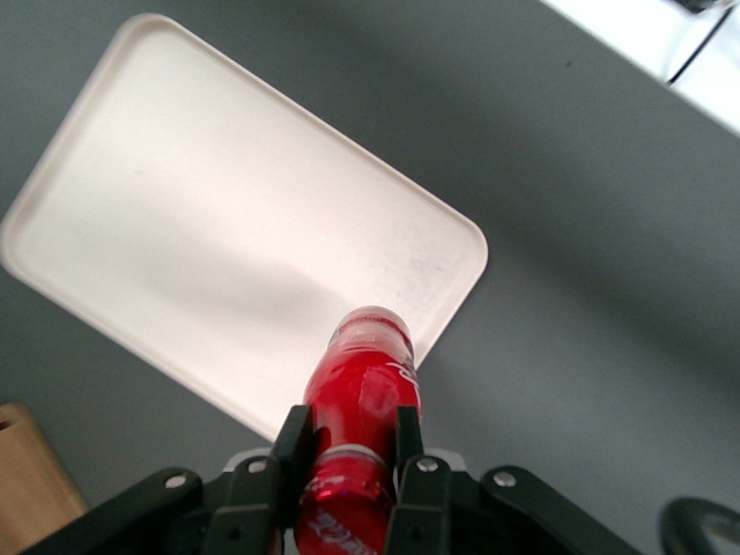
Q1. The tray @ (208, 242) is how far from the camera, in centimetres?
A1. Estimated at 40.6 cm.

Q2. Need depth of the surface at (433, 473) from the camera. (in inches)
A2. It's about 4.1 in away.

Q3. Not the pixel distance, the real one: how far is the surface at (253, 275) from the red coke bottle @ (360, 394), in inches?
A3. approx 10.9 in

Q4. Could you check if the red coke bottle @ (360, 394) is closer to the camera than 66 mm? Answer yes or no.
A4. No.

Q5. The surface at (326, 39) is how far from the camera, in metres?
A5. It's 0.396 m away.

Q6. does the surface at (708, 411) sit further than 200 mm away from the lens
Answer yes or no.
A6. Yes.

